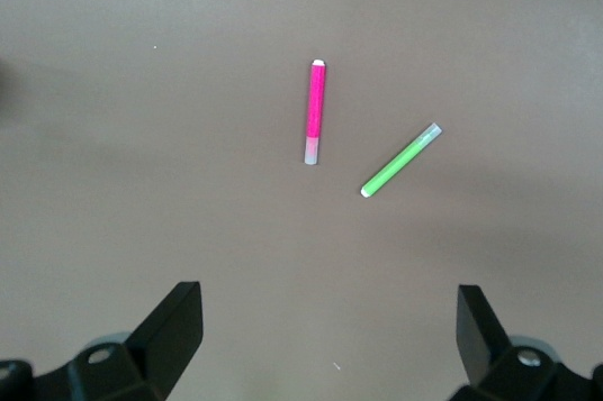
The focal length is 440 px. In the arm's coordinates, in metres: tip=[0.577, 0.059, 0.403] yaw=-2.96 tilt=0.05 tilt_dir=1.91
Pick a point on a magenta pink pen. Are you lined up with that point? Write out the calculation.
Magenta pink pen: pixel (315, 115)
Going straight down, the gripper lands at: (348, 133)
Offset right in the picture ≈ -0.041 m
Offset up in the picture ≈ 0.026 m
Picture right, in the arm's axes = (cos(yaw), sin(yaw)) = (cos(-2.96), sin(-2.96)) = (-0.984, -0.181)
Picture up, in the arm's axes = (-sin(yaw), cos(yaw)) = (0.181, -0.984)
Move = offset right * picture right + offset up * picture up = -0.041 * (-0.984, -0.181) + 0.026 * (0.181, -0.984) = (0.045, -0.018) m
New position = tip + move = (0.577, 0.059) + (0.045, -0.018) = (0.622, 0.041) m
Distance to move = sqrt(0.045^2 + (-0.018)^2) = 0.048 m
Lined up (within 0.02 m)? 0.048 >= 0.02, so no
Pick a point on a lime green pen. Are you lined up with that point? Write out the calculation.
Lime green pen: pixel (402, 161)
Going straight down, the gripper lands at: (348, 133)
Offset right in the picture ≈ 0.068 m
Offset up in the picture ≈ -0.036 m
Picture right, in the arm's axes = (cos(yaw), sin(yaw)) = (cos(-2.96), sin(-2.96)) = (-0.984, -0.181)
Picture up, in the arm's axes = (-sin(yaw), cos(yaw)) = (0.181, -0.984)
Move = offset right * picture right + offset up * picture up = 0.068 * (-0.984, -0.181) + (-0.036) * (0.181, -0.984) = (-0.073, 0.023) m
New position = tip + move = (0.577, 0.059) + (-0.073, 0.023) = (0.504, 0.082) m
Distance to move = sqrt((-0.073)^2 + 0.023^2) = 0.077 m
Lined up (within 0.02 m)? 0.077 >= 0.02, so no
